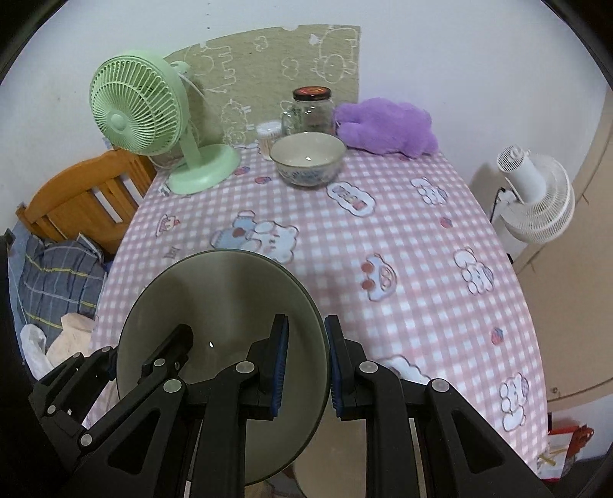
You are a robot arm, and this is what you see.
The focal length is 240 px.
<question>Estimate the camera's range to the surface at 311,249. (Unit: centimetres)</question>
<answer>32.5 centimetres.</answer>
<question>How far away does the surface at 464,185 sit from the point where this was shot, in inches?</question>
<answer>15.4 inches.</answer>
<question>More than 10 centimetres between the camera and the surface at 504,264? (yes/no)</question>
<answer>Yes.</answer>
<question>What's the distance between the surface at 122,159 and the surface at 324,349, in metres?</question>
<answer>0.692 metres.</answer>
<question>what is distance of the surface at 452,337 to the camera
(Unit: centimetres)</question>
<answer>24.0 centimetres.</answer>
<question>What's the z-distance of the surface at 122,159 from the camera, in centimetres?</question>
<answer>45.0 centimetres.</answer>
